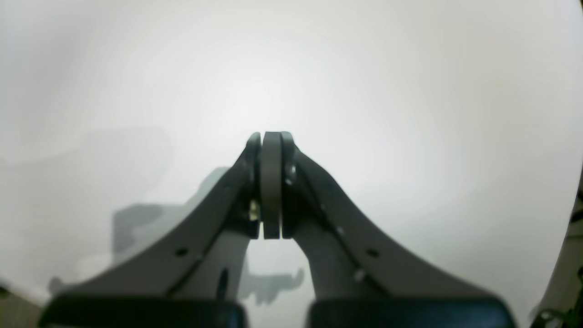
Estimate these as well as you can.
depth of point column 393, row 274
5.2 cm.
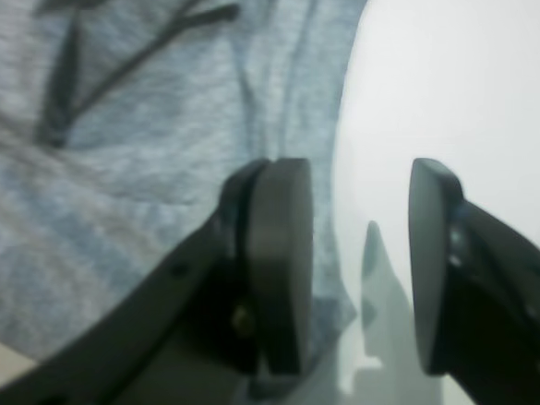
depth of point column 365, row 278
17.6 cm.
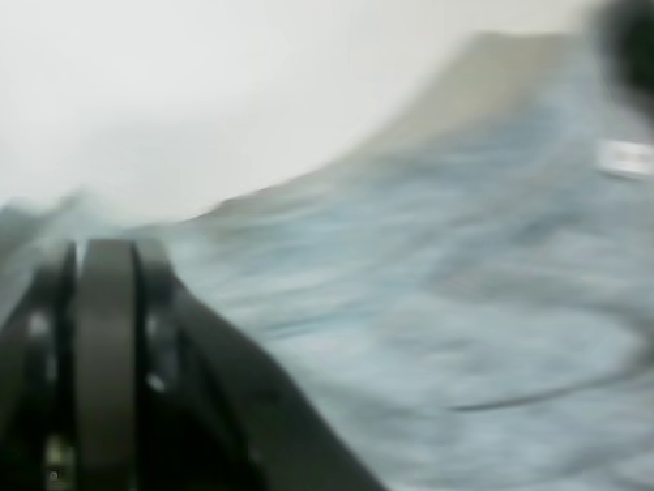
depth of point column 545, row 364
20.8 cm.
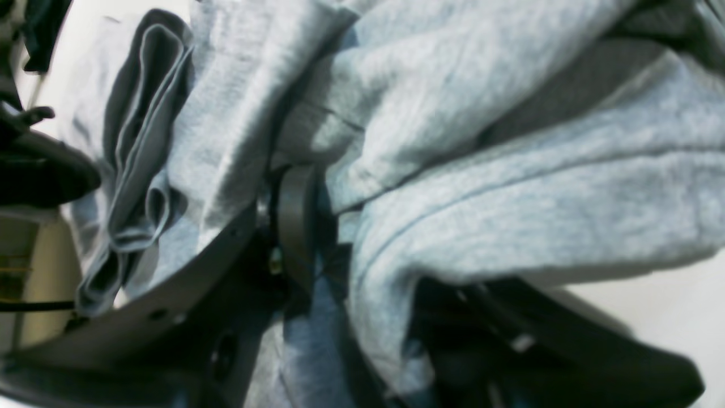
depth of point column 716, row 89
6.7 cm.
